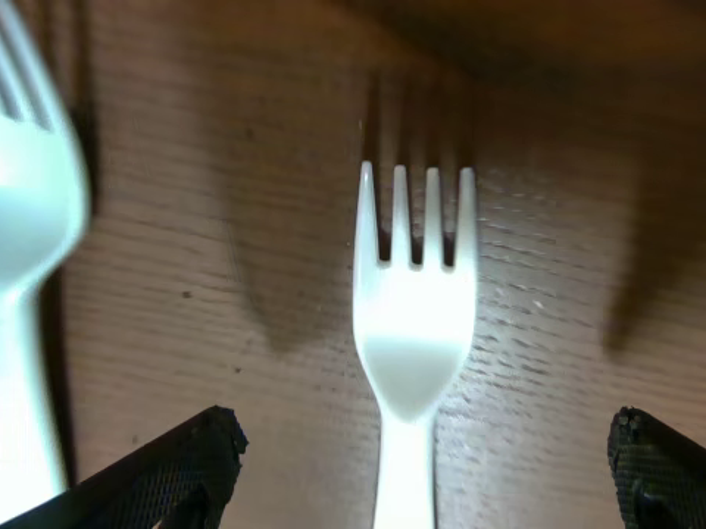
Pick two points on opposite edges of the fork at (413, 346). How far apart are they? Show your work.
Actual size ≈ 2.4 cm
Opposite edges: (356, 344), (469, 349)
Size in the image = √((469 - 356)² + (349 - 344)²) = 113 px
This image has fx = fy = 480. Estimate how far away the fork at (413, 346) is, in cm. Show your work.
Depth = focal length · actual size / size in the image = 480 · 2.4 / 113 = 10.2 cm
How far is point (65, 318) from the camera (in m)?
0.11
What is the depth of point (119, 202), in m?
0.10
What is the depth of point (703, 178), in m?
0.09
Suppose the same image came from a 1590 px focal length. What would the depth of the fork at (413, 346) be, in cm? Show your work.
Depth = focal length · actual size / size in the image = 1590 · 2.4 / 113 = 33.8 cm
